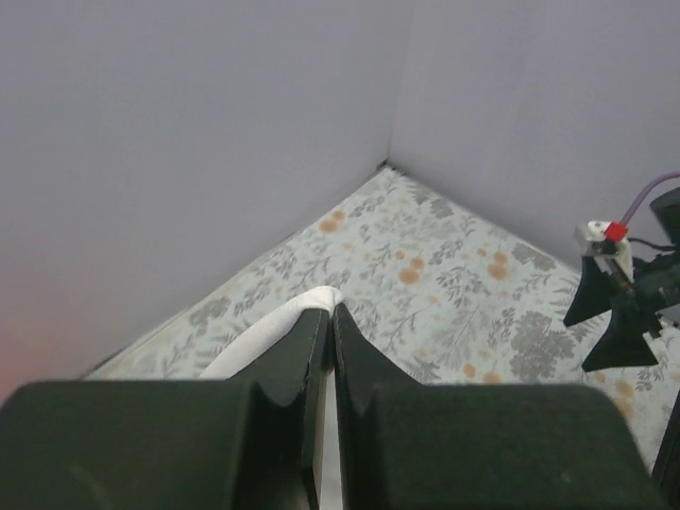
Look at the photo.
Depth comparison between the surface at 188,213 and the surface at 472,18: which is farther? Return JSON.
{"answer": "surface at 472,18"}

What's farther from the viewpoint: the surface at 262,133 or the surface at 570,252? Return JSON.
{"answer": "surface at 570,252"}

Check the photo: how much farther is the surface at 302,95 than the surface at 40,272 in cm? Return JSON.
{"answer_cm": 18.4}

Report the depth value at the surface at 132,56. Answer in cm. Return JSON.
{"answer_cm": 45.1}

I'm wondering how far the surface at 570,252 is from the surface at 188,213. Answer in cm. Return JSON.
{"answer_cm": 77.3}

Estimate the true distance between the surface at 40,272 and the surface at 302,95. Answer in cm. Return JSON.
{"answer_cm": 46.1}

